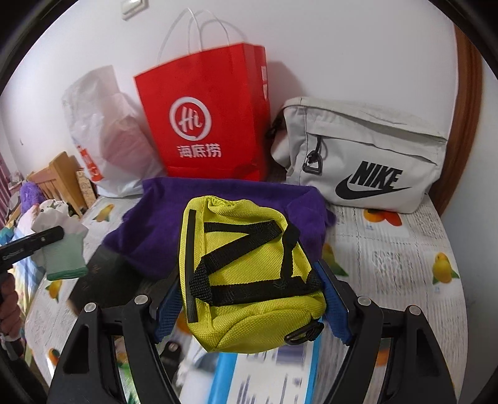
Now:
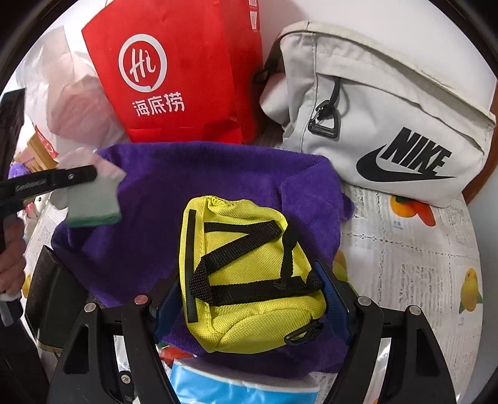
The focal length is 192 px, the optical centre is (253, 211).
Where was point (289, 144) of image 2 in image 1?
[291, 181]
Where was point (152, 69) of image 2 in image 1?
[198, 125]
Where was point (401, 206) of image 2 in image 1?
[372, 215]
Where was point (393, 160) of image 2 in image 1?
[358, 183]
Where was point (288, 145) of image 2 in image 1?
[290, 181]
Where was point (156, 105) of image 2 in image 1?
[198, 150]
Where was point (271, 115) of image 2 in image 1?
[278, 160]
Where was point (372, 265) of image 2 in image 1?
[351, 252]
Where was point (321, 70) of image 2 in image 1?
[309, 130]
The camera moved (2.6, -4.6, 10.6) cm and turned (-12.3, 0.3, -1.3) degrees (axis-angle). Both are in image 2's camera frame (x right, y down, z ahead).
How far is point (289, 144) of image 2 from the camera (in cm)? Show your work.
In image 1: (291, 181)
Lens distortion: small
With the camera's turn undone = (291, 181) rotated by (12.3, -0.3, 1.3) degrees = (293, 138)
Disparity in y = 138 - 144 = -6 px, too small to triangulate
Depth by eye: about 21.7 cm
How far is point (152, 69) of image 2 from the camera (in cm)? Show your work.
In image 1: (198, 125)
Lens distortion: too large to triangulate
Depth by eye: about 15.5 cm
